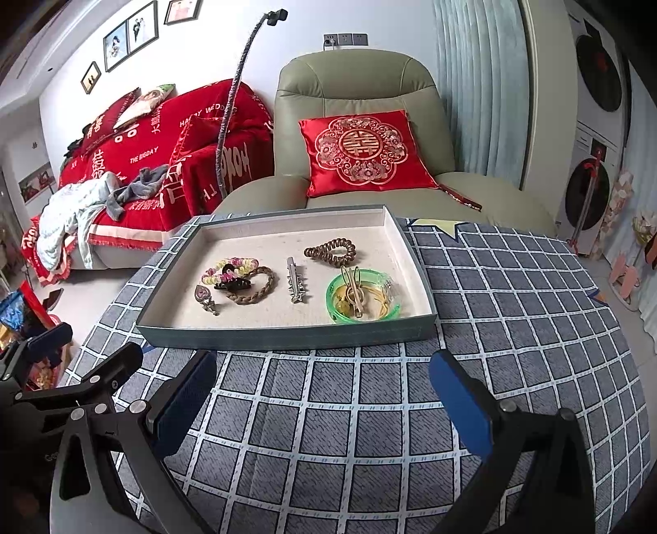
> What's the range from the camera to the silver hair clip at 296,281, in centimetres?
27
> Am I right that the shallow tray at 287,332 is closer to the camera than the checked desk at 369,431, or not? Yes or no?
no
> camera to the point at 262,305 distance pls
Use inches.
10
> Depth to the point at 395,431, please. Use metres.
0.15
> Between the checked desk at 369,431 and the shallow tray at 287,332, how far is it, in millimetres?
101
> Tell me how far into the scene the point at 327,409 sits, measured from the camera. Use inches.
7
